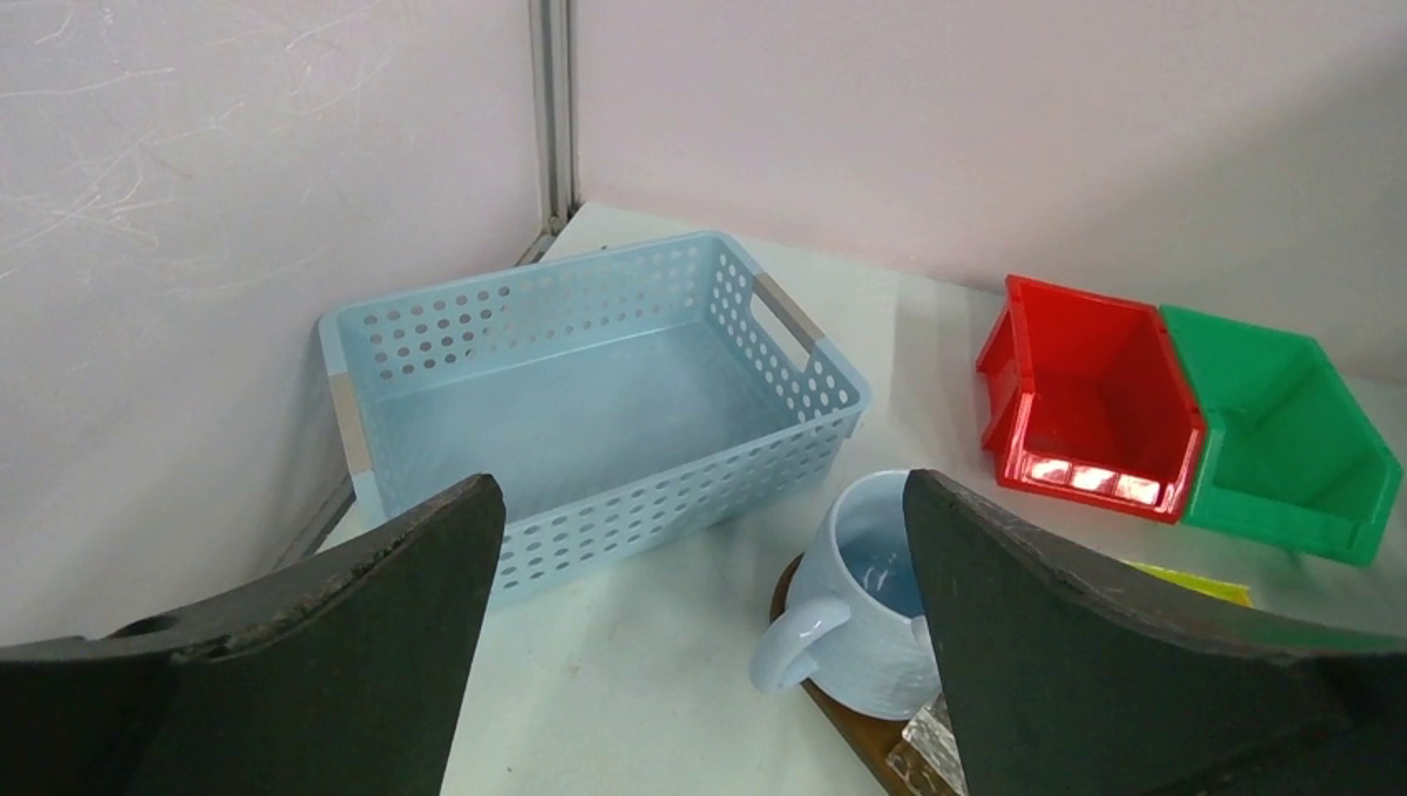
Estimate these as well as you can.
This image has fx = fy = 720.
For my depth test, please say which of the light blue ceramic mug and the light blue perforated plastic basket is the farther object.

The light blue perforated plastic basket.

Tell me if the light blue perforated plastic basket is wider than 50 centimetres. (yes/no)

No.

